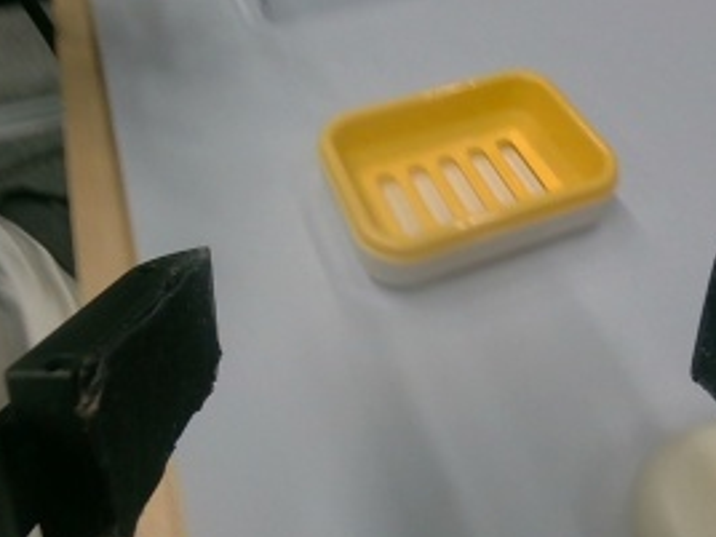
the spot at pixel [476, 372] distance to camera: 247 mm.
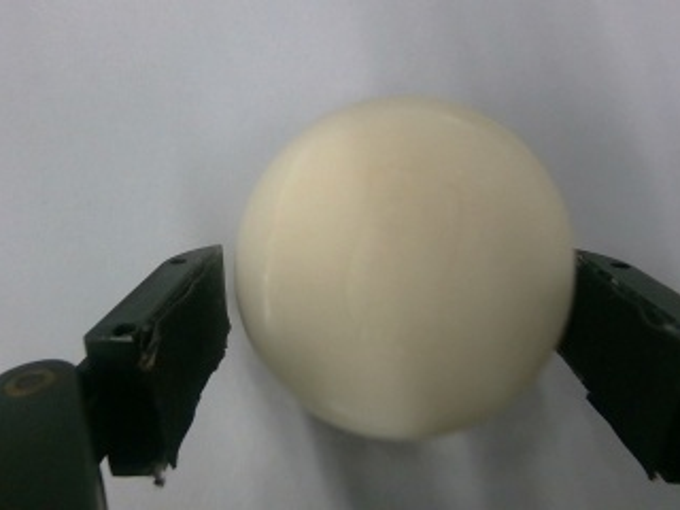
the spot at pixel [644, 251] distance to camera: 118 mm.
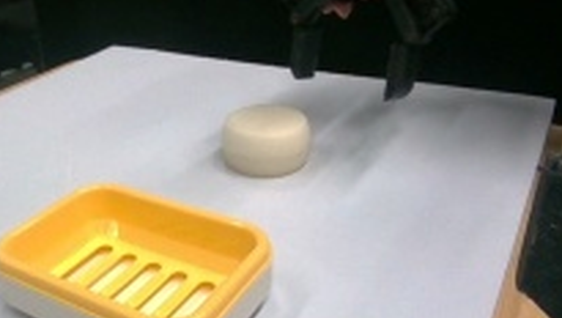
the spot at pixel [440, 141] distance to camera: 498 mm.
